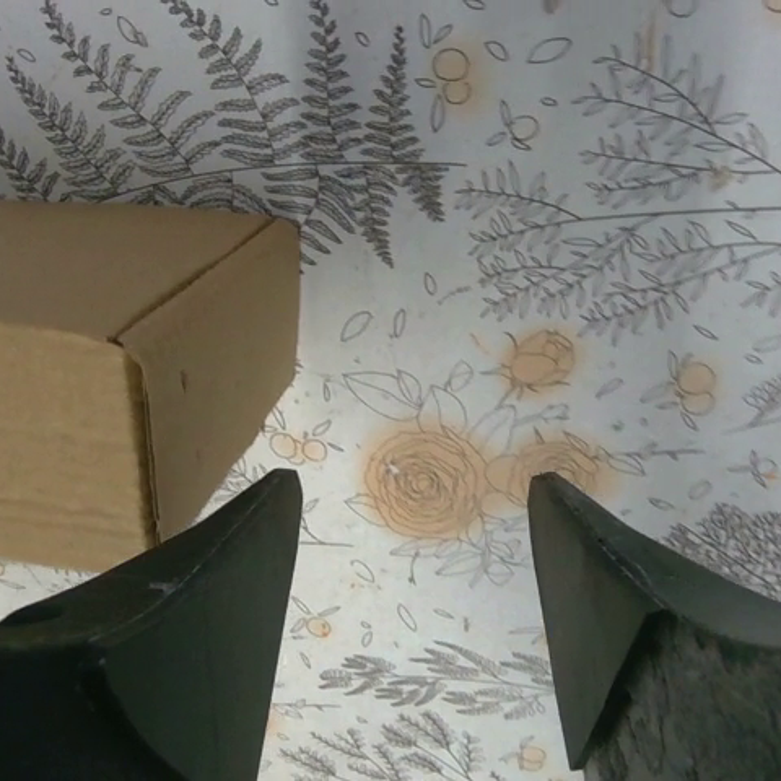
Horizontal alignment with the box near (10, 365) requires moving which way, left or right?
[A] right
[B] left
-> B
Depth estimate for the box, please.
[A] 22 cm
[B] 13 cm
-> B
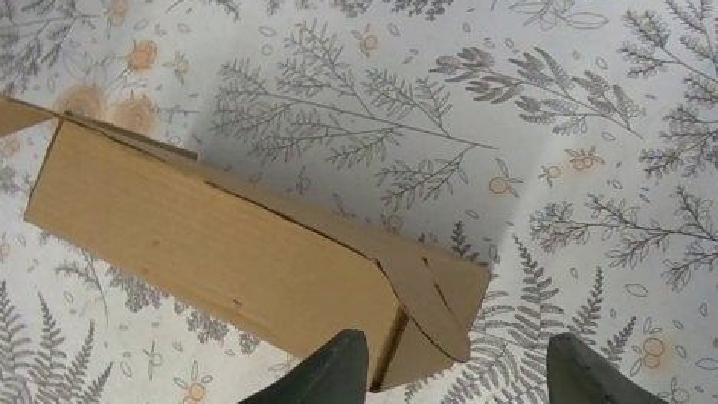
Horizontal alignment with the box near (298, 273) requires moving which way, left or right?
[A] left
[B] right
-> A
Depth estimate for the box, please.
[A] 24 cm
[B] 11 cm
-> A
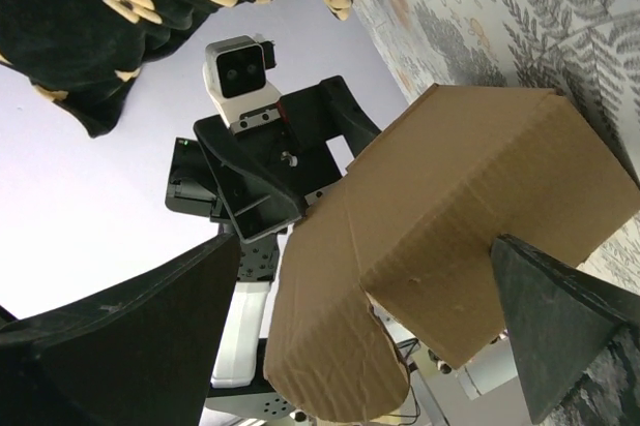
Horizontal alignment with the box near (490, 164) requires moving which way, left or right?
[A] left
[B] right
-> B
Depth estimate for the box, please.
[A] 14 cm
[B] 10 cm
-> A
